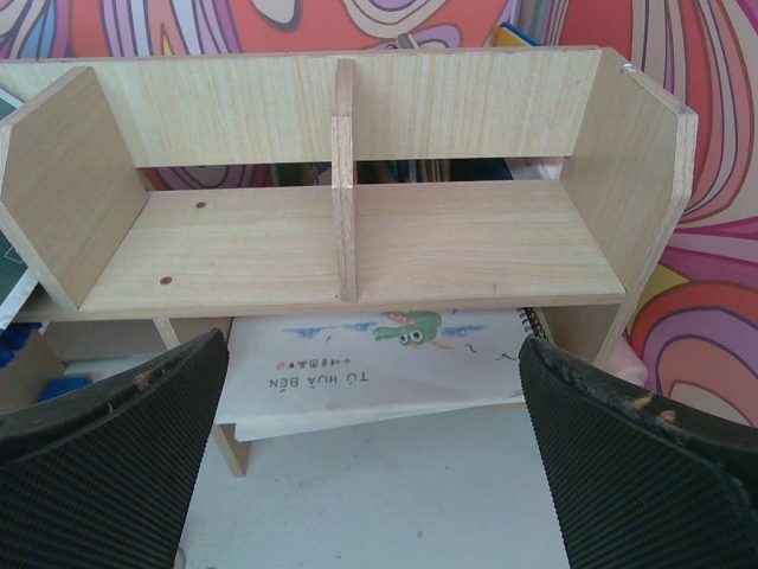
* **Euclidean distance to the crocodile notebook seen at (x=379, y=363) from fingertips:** 26.9 centimeters
